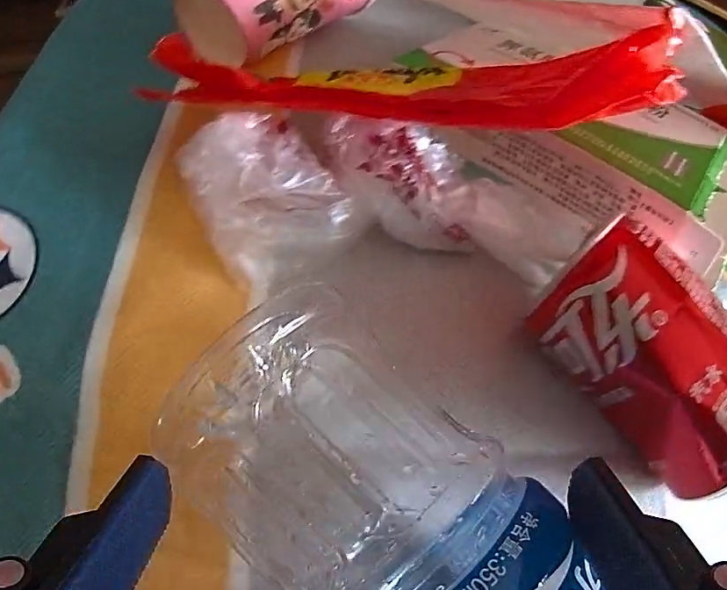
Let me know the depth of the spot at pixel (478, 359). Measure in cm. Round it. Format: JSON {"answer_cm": 19}
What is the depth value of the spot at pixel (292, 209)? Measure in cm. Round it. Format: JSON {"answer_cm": 18}
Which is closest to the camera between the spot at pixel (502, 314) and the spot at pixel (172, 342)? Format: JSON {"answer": "spot at pixel (172, 342)"}
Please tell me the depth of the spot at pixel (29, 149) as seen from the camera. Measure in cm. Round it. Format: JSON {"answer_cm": 20}
